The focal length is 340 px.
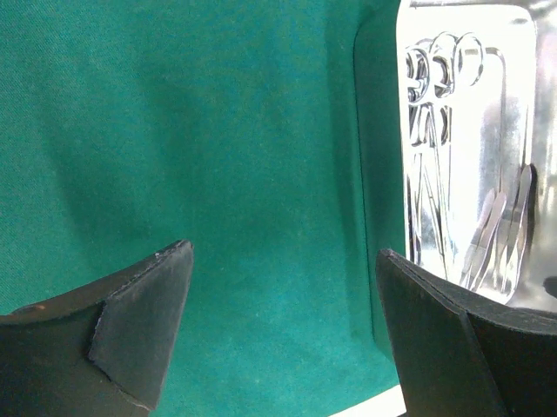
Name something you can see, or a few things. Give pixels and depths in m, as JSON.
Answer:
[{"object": "tray", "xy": [513, 88], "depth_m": 0.230}]

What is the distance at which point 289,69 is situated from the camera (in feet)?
0.549

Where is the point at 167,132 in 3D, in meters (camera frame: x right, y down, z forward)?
(-0.052, -0.036, 0.152)

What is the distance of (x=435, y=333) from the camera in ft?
0.296

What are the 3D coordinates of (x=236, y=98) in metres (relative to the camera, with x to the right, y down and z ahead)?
(-0.022, -0.054, 0.161)

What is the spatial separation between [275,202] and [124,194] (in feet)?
0.238

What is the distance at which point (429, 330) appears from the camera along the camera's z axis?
0.308 ft

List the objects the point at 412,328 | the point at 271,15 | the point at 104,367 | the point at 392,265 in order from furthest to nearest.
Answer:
the point at 271,15 → the point at 392,265 → the point at 412,328 → the point at 104,367

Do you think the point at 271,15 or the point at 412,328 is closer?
the point at 412,328

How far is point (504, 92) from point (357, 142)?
121mm

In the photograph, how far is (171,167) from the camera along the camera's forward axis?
0.511 feet

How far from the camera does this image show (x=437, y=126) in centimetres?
21.1

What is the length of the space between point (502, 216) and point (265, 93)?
20.5 centimetres

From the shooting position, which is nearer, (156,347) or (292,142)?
(156,347)

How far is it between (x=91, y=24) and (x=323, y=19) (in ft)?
0.343

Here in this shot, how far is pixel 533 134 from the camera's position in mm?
247

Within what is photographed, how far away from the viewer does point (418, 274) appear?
0.355ft

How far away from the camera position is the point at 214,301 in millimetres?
178
